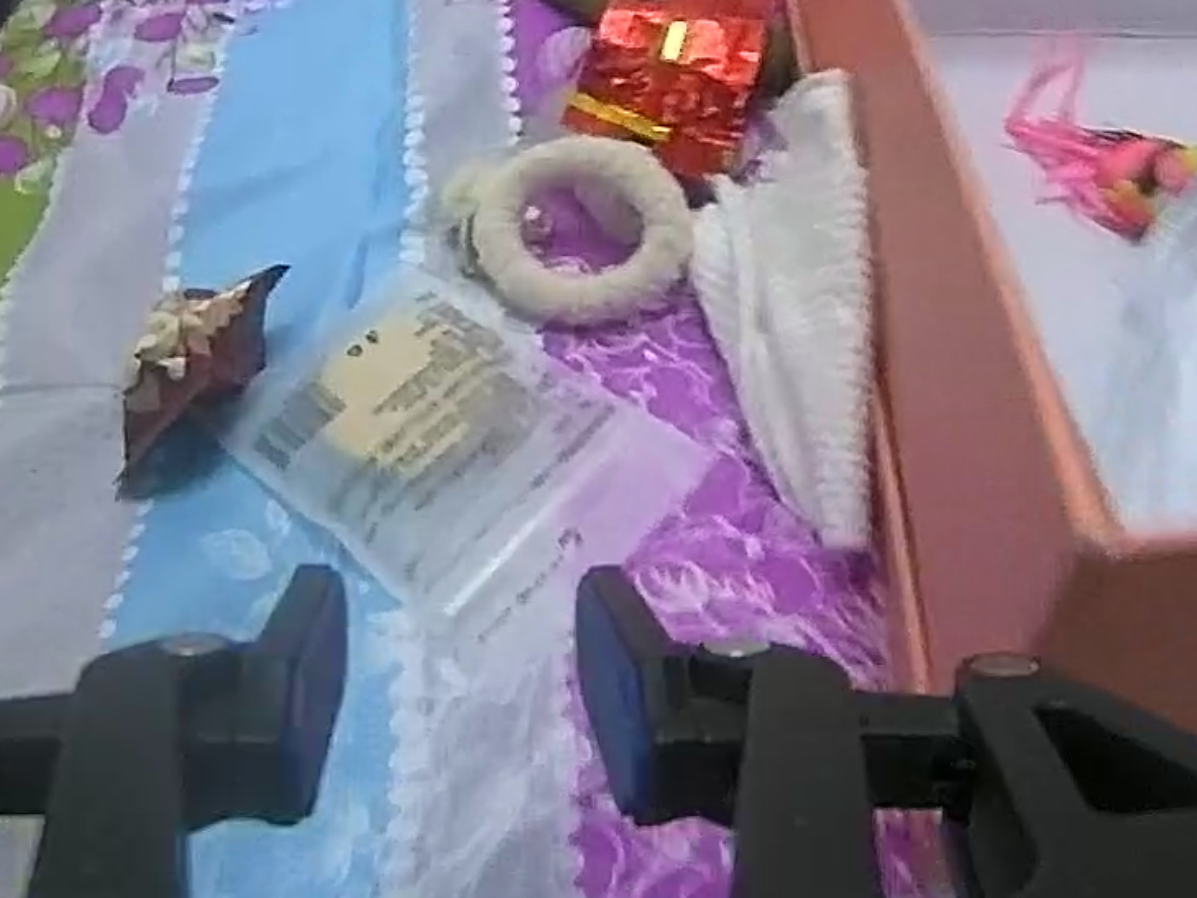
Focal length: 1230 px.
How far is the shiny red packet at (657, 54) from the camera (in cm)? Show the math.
True span: about 5.7 cm
Opposite edges: (595, 37), (756, 83)
Span in pixels = sqrt((756 - 595)^2 + (83 - 37)^2) = 167 px
Distance = focal length * true span / span in pixels = 1230 * 5.7 / 167 = 42.0 cm
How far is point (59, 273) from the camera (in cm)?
38.3
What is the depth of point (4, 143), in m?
0.451
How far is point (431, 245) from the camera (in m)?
0.378
